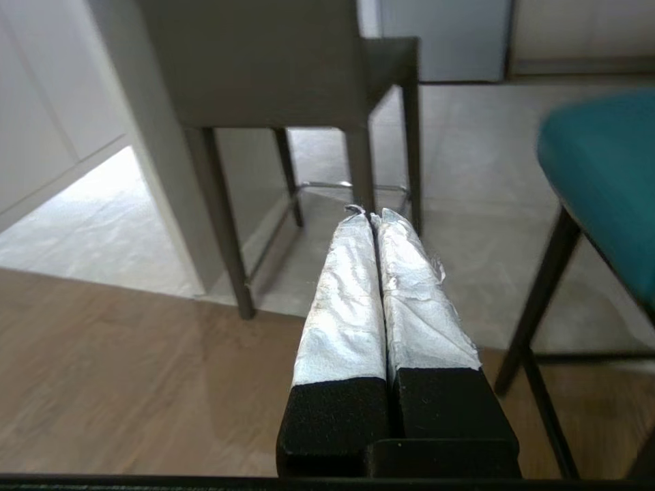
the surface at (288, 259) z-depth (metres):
1.3
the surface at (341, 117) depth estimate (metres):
0.7
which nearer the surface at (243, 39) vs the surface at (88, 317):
surface at (243, 39)
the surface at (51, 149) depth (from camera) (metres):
1.8
